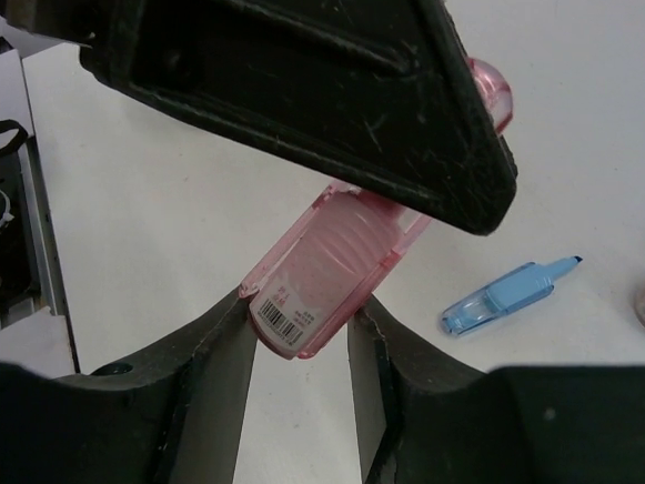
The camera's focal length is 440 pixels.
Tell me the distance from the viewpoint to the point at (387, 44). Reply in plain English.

The point at (387, 44) is at a depth of 8.1 centimeters.

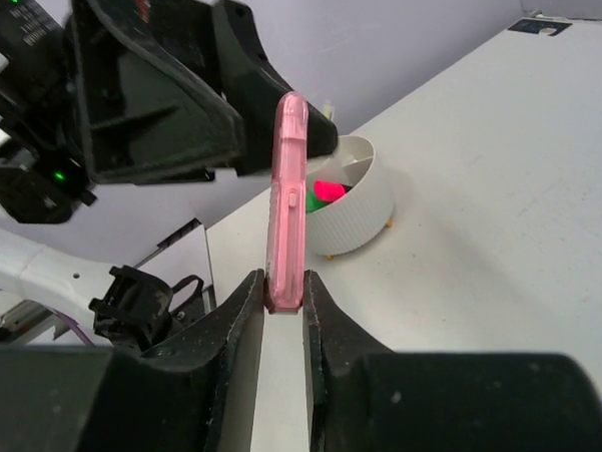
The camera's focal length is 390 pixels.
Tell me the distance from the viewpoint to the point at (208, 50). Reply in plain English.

The point at (208, 50) is at a depth of 22.1 centimeters.

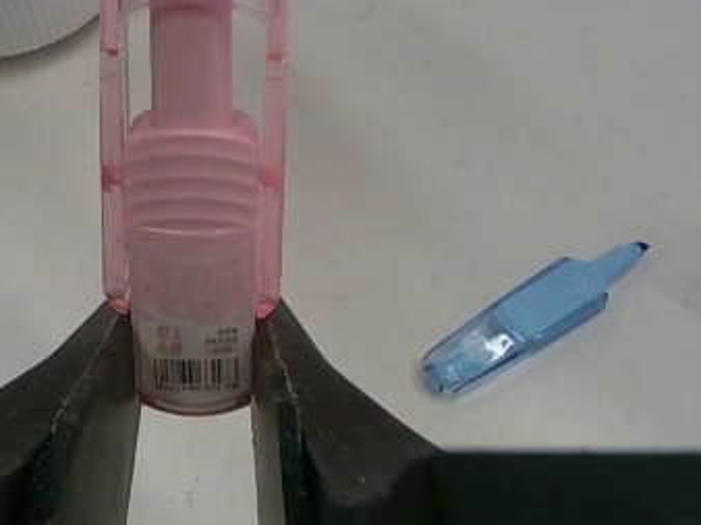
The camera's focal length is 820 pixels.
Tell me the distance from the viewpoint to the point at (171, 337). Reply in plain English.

The point at (171, 337) is at a depth of 12.4 centimeters.

